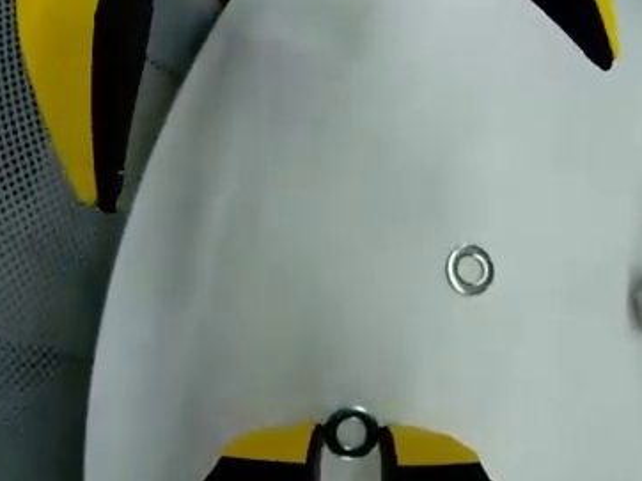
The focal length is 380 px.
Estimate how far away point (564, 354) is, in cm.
12.6
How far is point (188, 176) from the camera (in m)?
0.145
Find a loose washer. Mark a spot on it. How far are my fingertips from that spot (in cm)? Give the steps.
Where the fingertips would meet: pixel (345, 435), depth ~ 12.5 cm
Loose washer: pixel (470, 270), depth ~ 13.5 cm
Forward = object depth - fingertip depth = 13.5 - 12.5 = 1.0 cm
Right of the fingertips ~ 4.7 cm
Down from the fingertips ~ -5.9 cm
Total distance = sqrt(forward**2 + right**2 + down**2) = sqrt(1.0**2 + 4.7**2 + (-5.9)**2) = 7.6 cm
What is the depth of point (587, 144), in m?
0.150
